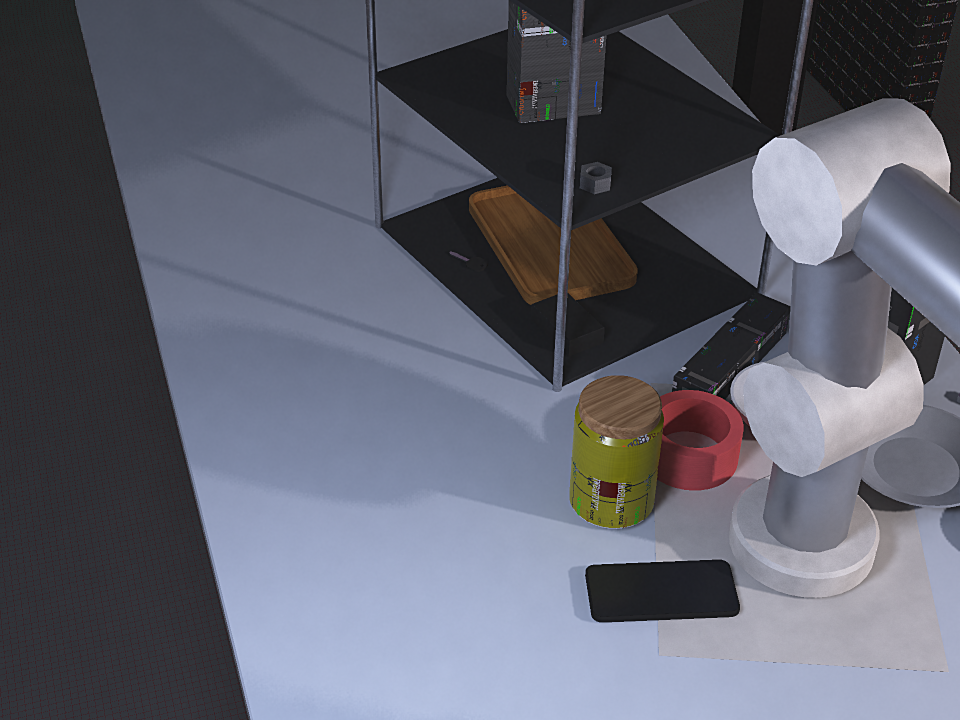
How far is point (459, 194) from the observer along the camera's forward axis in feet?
6.486

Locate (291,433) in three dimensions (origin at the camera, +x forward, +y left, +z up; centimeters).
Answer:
(163.8, 20.3, -7.9)

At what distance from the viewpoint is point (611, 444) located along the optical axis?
1455 millimetres

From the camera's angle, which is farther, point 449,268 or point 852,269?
point 449,268

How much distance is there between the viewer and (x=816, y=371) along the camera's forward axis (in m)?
1.335

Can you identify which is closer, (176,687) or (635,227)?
(635,227)

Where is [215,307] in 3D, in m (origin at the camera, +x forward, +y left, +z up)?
(1.802, 0.314, 0.062)

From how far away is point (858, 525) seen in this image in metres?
1.493

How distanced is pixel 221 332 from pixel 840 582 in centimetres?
75.8

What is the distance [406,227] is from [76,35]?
2.528 m

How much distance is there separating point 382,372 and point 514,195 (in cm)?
37.6

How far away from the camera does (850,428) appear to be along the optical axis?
4.384 feet

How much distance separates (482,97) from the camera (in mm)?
1749

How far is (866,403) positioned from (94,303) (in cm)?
223.1

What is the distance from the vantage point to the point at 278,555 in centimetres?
150.3

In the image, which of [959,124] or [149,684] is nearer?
[149,684]

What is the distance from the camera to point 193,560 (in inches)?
105.71
